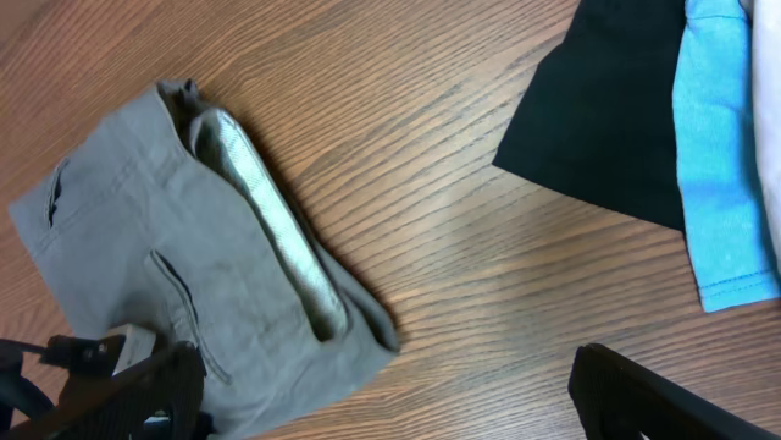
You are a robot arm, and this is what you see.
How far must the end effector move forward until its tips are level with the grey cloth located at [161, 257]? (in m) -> Roughly 0.215m.
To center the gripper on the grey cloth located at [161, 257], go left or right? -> Left.
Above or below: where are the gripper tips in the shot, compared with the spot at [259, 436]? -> Above.
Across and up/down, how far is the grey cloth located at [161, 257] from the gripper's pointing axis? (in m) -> Left by 0.191m, down by 0.096m.
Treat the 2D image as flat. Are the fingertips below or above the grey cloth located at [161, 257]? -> Below.
